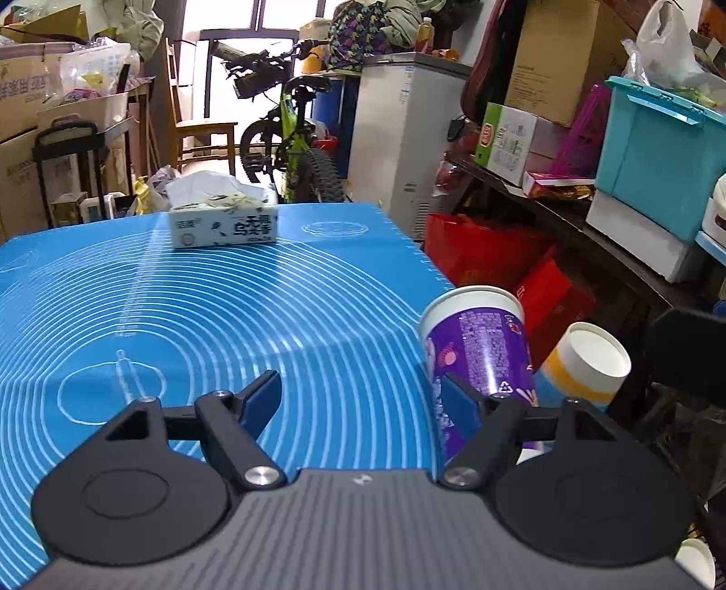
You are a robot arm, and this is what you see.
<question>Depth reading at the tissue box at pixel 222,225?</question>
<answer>around 353 mm</answer>
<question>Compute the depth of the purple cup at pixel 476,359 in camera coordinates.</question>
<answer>around 187 mm</answer>
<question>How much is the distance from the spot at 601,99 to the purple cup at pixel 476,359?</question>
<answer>around 739 mm</answer>
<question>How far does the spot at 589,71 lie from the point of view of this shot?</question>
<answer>around 560 mm</answer>
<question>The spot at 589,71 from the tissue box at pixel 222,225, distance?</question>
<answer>around 890 mm</answer>
